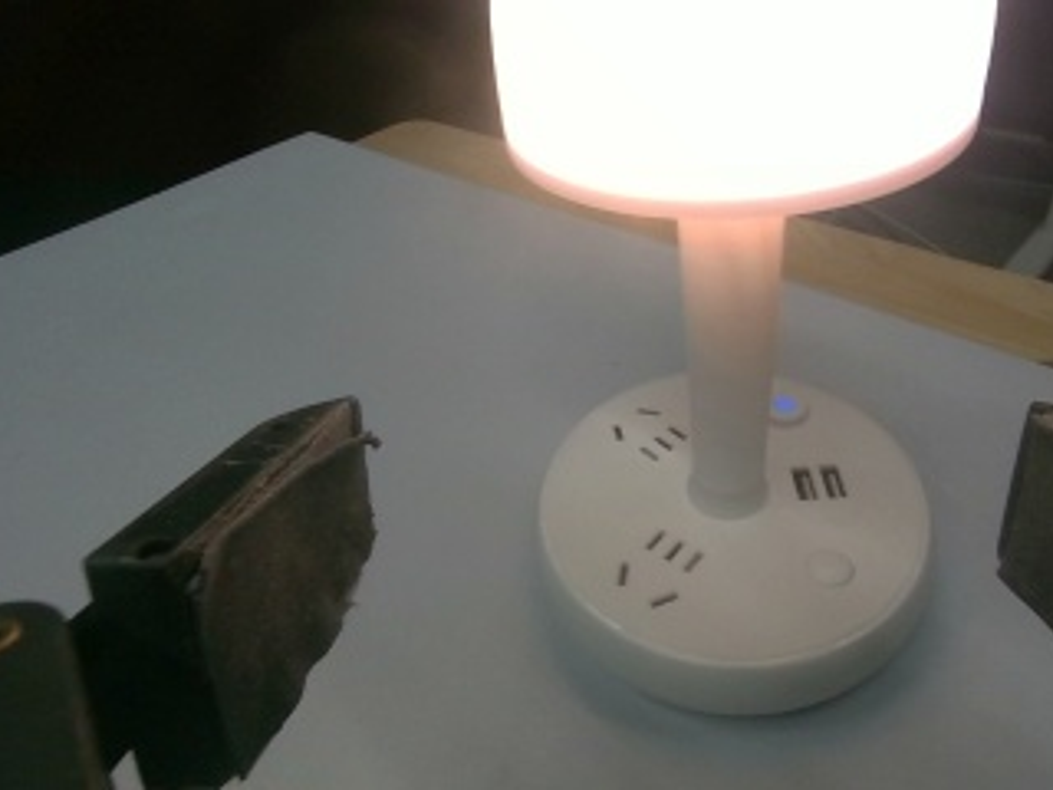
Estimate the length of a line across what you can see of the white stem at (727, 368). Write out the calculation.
Physical span ~ 2.0 cm
Edge pixels: (689, 368), (771, 368)
Span in the image = 771 - 689 = 82 px
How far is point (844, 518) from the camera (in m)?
0.204
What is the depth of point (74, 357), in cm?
34.5
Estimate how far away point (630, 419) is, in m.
0.240
